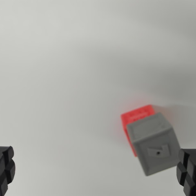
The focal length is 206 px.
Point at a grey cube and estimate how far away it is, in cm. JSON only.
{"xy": [153, 143], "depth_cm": 25.9}
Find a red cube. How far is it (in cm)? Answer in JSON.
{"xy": [135, 116], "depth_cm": 33.5}
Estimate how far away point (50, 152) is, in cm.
38.8
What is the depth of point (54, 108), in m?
0.360
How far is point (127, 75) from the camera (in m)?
0.339
